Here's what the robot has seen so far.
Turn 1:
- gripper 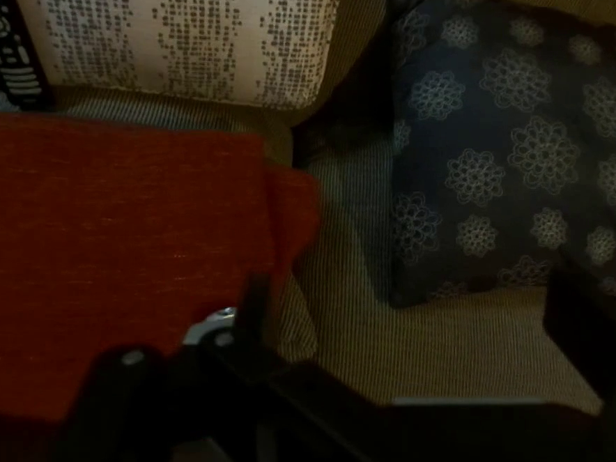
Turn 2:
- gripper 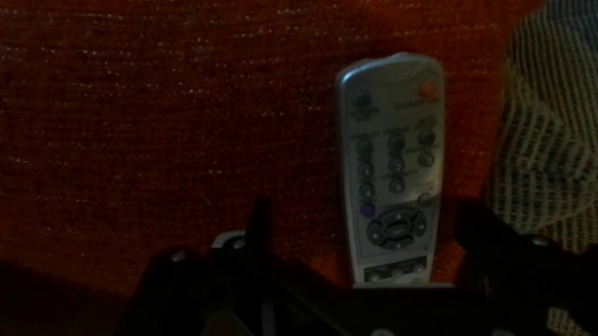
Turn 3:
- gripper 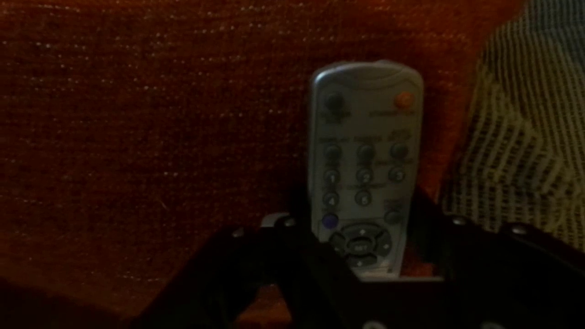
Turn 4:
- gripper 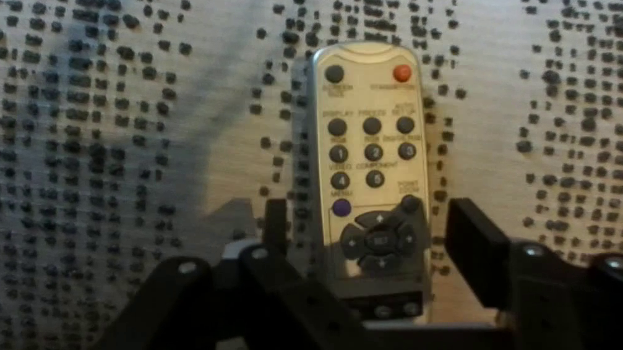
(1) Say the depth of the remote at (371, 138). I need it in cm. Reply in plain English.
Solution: Close to 18.6 centimeters.
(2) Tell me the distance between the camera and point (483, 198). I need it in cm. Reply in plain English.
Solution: About 20.8 centimeters.
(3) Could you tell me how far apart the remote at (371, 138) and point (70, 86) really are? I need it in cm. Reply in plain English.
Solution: Around 12.3 centimeters, point to point.
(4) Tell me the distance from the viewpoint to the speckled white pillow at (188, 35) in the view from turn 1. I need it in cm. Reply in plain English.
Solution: It's about 59.6 centimeters away.
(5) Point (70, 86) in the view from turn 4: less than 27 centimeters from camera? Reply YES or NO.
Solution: YES
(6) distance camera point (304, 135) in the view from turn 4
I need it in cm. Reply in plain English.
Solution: About 18.9 centimeters.
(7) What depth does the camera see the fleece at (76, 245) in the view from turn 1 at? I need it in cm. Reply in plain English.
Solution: The depth is 52.6 centimeters.
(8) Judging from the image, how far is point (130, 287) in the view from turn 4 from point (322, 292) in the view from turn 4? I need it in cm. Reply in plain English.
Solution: Best guess: 12.4 centimeters.
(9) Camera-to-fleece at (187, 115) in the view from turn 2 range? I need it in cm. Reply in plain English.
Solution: The depth is 16.9 centimeters.
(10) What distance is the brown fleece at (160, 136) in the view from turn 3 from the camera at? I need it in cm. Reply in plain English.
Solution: Its depth is about 15.6 centimeters.
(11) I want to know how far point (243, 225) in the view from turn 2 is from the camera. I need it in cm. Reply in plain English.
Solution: Around 18.0 centimeters.
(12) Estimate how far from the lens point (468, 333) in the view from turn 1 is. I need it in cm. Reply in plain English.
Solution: That's 71.5 centimeters.
